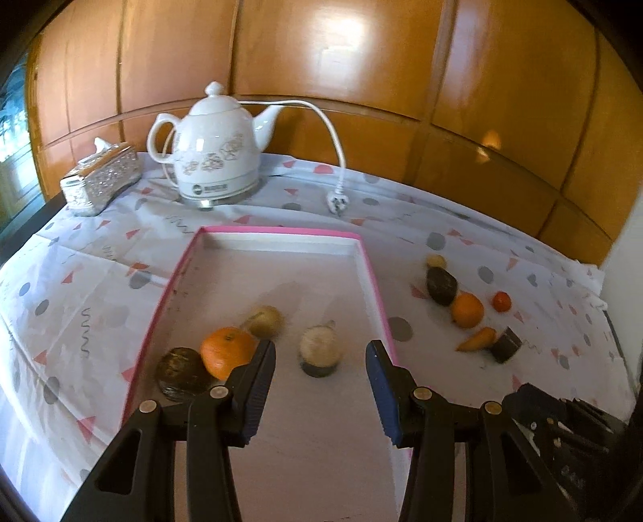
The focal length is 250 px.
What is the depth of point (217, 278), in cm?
24.2
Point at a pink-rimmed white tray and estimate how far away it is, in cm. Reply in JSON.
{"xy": [368, 265], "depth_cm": 24.1}
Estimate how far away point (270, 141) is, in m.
0.440
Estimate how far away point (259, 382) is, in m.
0.090
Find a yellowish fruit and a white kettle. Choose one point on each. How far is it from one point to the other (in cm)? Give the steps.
Yellowish fruit: at (267, 321), depth ~ 20.0 cm
White kettle: at (213, 149), depth ~ 29.2 cm
Difference in the image plane ~ 24.4 cm
Depth difference = 29.2 - 20.0 = 9.2 cm
Straight-line distance = sqrt(difference in the image plane**2 + depth difference**2) = sqrt(24.4**2 + 9.2**2) = 26.1 cm
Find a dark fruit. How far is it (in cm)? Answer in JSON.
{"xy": [181, 374], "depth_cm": 14.4}
